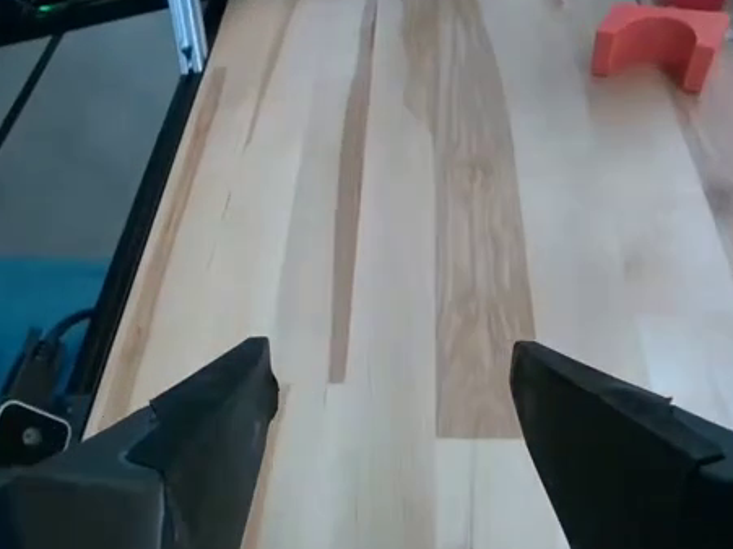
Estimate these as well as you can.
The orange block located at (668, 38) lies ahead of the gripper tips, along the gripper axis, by 0.23 m.
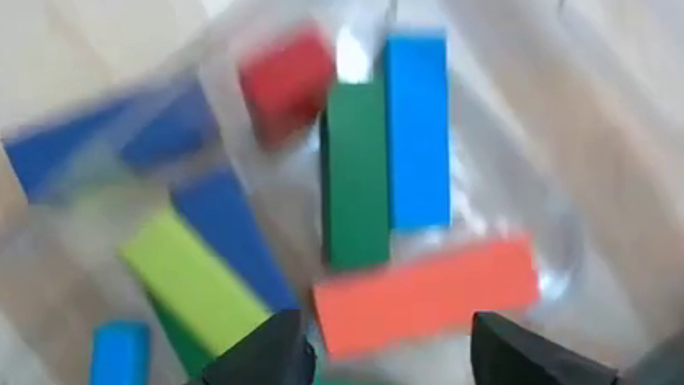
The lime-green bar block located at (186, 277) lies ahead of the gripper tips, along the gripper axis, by 0.08 m.
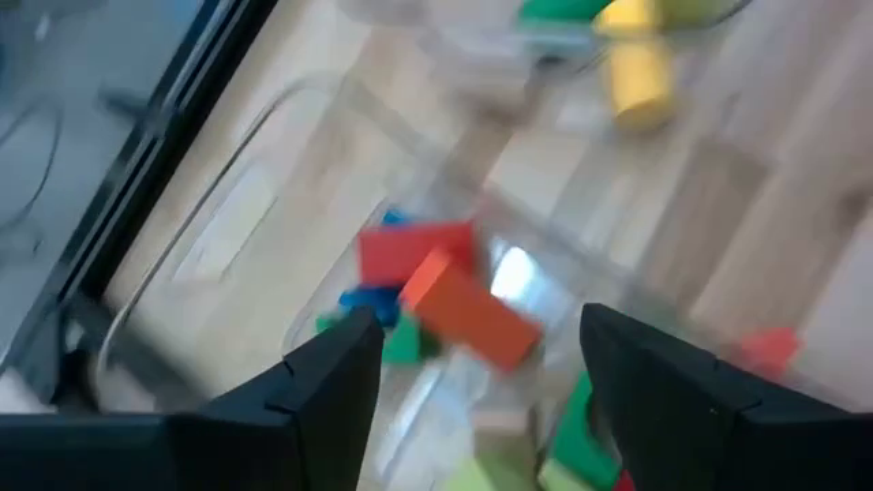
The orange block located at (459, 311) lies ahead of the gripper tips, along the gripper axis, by 0.10 m.
